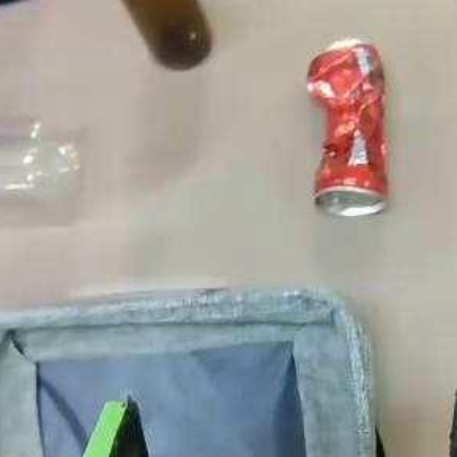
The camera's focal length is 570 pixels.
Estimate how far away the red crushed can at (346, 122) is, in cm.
42.7
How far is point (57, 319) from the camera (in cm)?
34.8
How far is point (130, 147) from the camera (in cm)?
44.8
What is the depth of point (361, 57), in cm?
39.8
